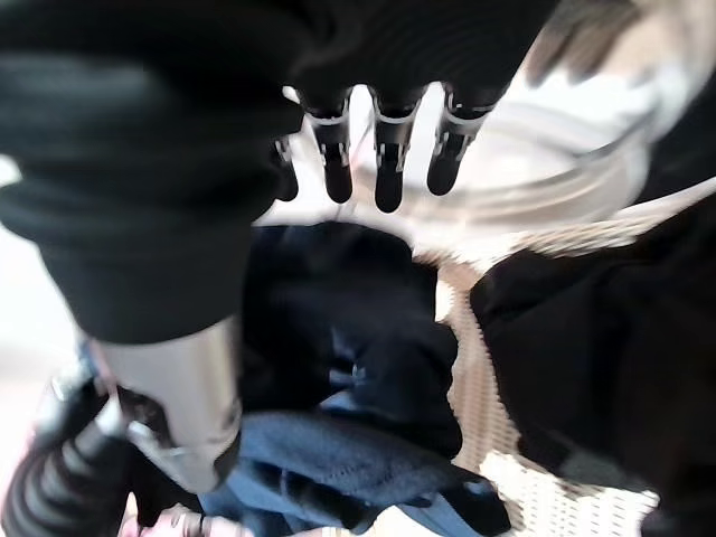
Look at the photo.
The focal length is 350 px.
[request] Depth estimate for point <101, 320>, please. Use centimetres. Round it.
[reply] 7
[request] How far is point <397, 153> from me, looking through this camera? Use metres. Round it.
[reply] 0.14
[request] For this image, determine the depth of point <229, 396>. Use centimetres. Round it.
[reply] 9
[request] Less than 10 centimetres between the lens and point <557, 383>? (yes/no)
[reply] no
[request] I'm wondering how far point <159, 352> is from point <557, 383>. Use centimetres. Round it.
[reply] 25
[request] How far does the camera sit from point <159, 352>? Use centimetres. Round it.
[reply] 7
